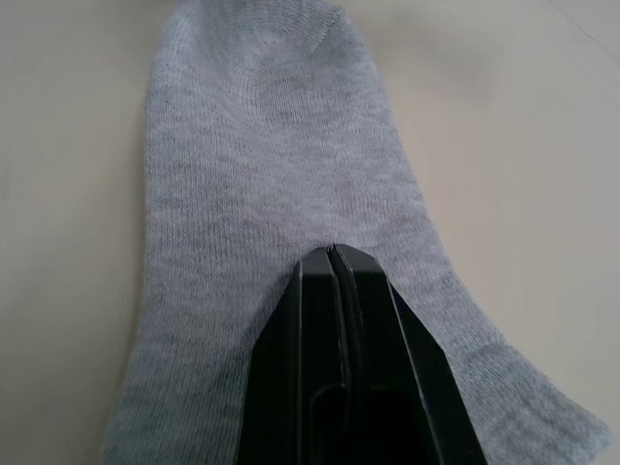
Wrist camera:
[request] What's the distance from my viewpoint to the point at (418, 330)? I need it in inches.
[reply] 2.6in.
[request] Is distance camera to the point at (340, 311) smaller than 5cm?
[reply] Nope.
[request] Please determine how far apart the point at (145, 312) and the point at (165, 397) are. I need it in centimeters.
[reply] 1.8cm.
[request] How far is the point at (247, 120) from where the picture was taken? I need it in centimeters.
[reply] 12.0cm.
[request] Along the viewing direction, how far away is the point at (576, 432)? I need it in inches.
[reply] 2.9in.
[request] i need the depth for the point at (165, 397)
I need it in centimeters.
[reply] 7.2cm.
